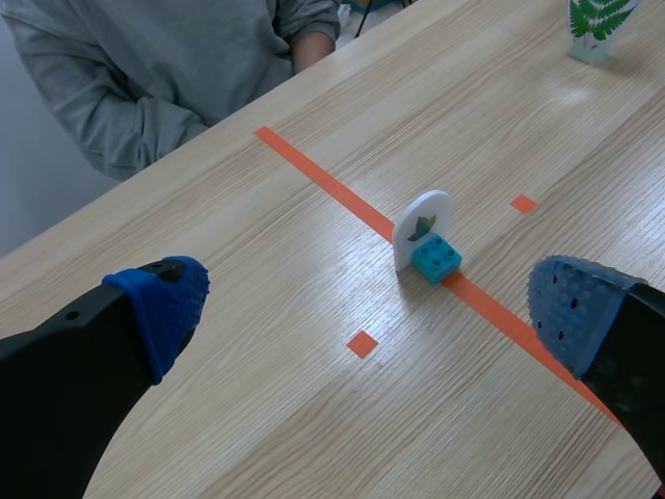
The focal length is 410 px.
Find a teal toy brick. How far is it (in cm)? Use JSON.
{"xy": [434, 259], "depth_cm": 36.3}
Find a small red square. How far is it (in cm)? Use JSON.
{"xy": [364, 343], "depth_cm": 35.6}
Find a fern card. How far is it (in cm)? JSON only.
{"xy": [596, 21], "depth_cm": 48.6}
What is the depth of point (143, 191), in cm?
52.5
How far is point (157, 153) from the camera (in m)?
0.711
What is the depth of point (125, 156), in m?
0.714
